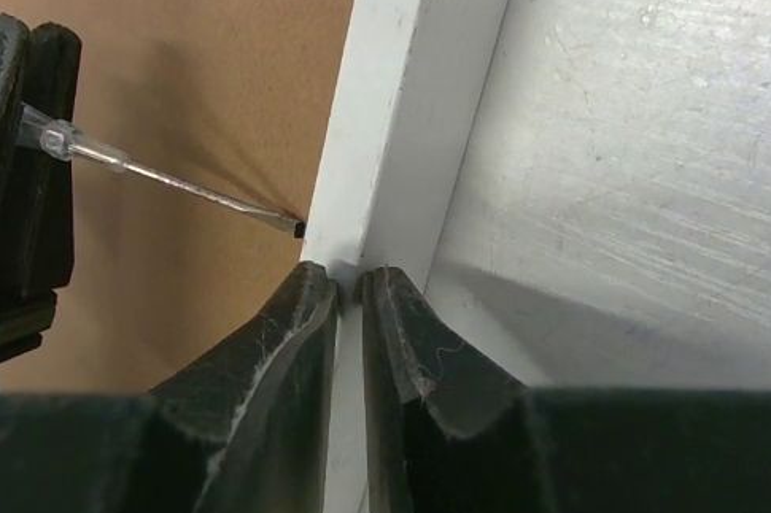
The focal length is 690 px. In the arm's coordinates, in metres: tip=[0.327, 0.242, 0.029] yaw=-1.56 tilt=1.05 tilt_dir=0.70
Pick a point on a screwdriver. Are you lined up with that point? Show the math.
Screwdriver: at (153, 170)
Where the gripper would land if it went straight down: (420, 260)
Gap right in the image ≈ -0.095 m
Gap up in the image ≈ 0.015 m
Image right, in the arm's axes = (cos(yaw), sin(yaw)) = (cos(-1.56), sin(-1.56)) = (0.011, -1.000)
Image up, in the arm's axes = (-sin(yaw), cos(yaw)) = (1.000, 0.011)
Move = gap right · image right + gap up · image up = -0.095 · (0.011, -1.000) + 0.015 · (1.000, 0.011) = (0.014, 0.095) m
Goal = tip + move = (0.327, 0.242) + (0.014, 0.095) = (0.341, 0.337) m
Length of the move = √(0.014² + 0.095²) = 0.096 m
Lined up (within 0.02 m)? 0.096 ≥ 0.02, so no
